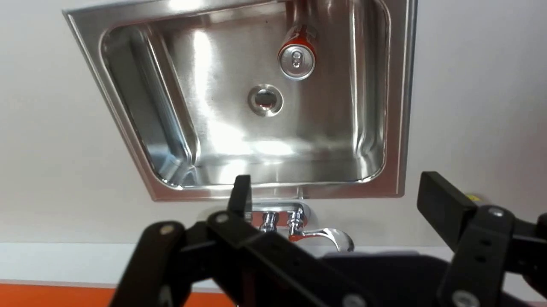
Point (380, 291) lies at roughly 8.3cm from the camera.
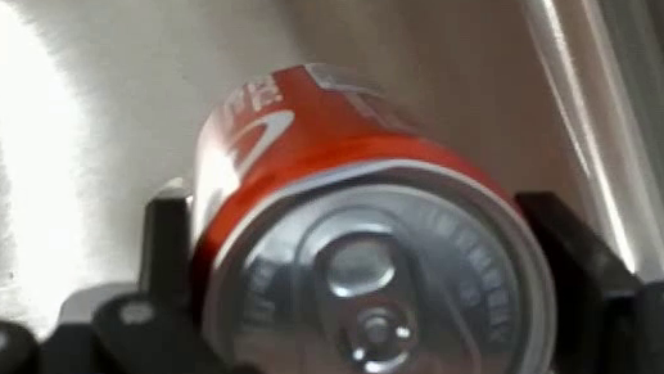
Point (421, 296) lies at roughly 14.6cm from the camera.
